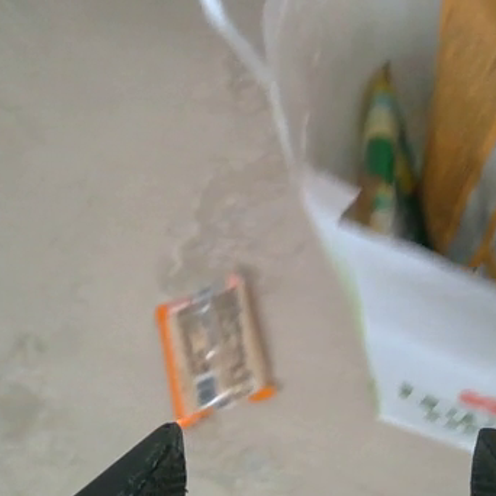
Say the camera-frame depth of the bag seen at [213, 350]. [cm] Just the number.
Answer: 42.7
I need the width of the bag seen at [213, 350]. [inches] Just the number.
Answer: 3.1
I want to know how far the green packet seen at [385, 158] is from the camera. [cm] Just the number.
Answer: 27.9
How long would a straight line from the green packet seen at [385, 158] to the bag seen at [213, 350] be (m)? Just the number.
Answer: 0.219
